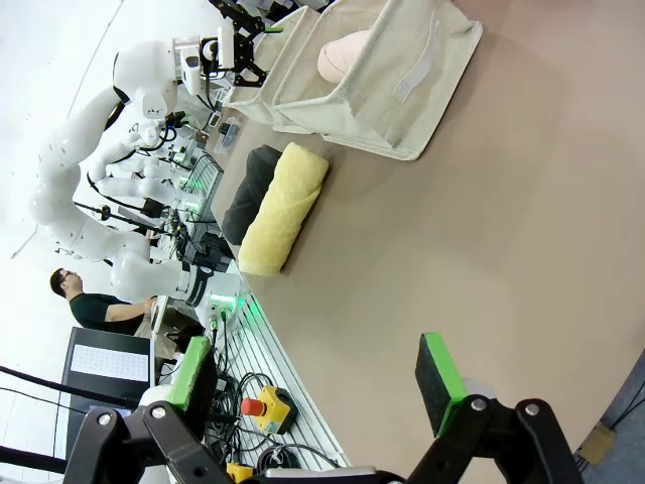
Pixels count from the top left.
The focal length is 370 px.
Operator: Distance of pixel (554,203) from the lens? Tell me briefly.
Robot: Approximately 260 mm.
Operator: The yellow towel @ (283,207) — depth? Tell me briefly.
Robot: Depth: 561 mm.
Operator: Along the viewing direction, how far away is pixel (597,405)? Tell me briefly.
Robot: Close to 184 mm.
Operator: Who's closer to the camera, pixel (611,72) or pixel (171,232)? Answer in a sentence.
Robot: That's pixel (611,72).
